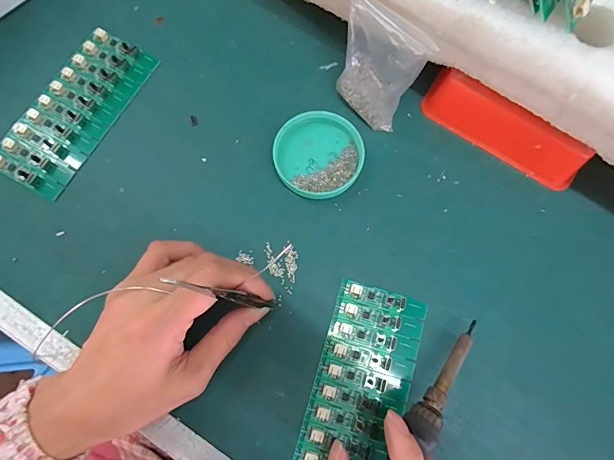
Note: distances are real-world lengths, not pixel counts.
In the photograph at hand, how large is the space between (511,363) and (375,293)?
108 millimetres

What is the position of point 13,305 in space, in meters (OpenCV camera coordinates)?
(-0.201, 0.053, 0.275)

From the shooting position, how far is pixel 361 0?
0.259 m

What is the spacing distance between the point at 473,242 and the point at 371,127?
4.66 inches

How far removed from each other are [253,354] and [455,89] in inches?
9.34

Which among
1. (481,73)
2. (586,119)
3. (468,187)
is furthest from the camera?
(468,187)

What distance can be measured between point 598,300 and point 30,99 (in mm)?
453

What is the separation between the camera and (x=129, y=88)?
321 mm

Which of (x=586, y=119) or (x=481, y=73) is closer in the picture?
(x=586, y=119)

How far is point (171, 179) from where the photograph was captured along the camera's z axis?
304mm

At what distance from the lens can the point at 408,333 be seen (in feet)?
0.894

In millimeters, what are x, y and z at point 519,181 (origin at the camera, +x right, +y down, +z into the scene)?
(166, -37, 303)

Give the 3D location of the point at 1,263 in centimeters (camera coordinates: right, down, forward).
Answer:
(-21.6, 2.4, 28.5)

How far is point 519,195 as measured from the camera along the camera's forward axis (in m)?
0.299

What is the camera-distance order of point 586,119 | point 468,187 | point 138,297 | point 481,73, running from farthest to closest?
point 468,187
point 481,73
point 586,119
point 138,297

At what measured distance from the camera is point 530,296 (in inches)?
11.20

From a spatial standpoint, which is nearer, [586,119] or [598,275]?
[586,119]

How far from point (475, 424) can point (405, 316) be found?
3.31 inches

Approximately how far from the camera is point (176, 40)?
33.4cm

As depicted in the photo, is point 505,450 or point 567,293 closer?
point 505,450

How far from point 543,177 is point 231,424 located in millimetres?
291

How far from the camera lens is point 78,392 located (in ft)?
0.702

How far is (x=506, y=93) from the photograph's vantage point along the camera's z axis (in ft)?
0.894
